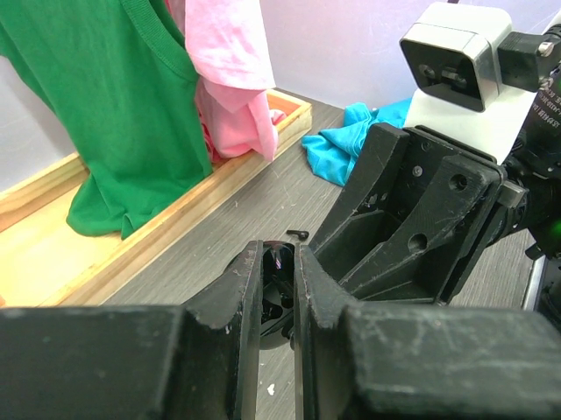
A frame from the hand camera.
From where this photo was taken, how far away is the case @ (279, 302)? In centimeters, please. 16.1 cm or so.
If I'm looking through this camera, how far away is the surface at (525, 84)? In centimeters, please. The surface at (525, 84) sits about 14.6 cm away.
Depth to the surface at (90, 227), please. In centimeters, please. Approximately 48.1 cm.
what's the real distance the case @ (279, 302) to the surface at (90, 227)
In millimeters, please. It's about 418 mm.
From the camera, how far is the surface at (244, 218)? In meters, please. 0.511 m from the camera.
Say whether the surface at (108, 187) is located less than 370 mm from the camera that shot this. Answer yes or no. No
